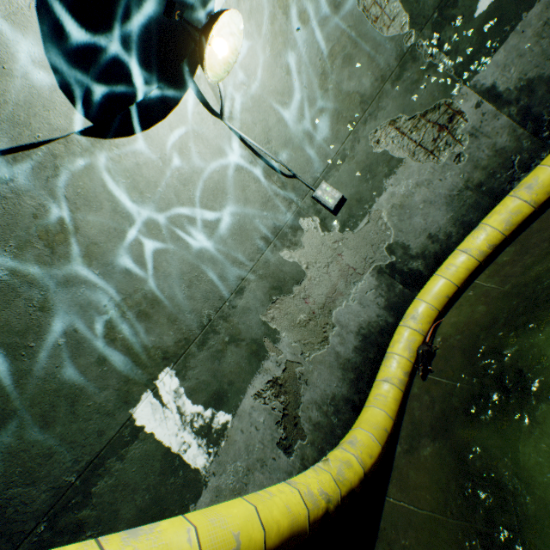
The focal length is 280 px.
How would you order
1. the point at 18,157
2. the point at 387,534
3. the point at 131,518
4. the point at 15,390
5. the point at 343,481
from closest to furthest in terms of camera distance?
the point at 18,157
the point at 15,390
the point at 131,518
the point at 343,481
the point at 387,534

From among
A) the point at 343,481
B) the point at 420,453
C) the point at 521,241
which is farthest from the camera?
the point at 521,241

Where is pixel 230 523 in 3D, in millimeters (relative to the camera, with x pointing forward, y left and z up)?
(1711, 275, -1548)

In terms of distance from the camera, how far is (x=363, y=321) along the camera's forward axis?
4.40 meters

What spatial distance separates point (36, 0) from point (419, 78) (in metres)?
4.34

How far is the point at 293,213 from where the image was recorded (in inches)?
172

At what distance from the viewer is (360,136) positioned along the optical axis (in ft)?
13.8

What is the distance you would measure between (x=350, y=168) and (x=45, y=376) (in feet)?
14.7

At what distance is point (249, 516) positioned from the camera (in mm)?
1822

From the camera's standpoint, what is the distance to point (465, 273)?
13.3 ft

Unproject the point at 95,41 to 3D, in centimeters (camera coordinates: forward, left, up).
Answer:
(177, 115, 150)

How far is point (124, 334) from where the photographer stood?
9.36 feet

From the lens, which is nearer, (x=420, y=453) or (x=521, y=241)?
(x=420, y=453)

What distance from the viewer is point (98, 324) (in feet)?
8.76

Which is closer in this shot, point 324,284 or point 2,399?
point 2,399

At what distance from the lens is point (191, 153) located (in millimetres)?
3256

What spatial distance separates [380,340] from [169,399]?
3.17 m

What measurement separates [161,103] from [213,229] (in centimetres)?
154

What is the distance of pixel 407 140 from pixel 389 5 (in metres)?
1.65

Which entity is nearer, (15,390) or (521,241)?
(15,390)

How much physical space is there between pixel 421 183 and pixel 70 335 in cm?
493

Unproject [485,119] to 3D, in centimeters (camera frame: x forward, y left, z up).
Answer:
(393, -300, 223)

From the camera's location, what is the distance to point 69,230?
239 cm
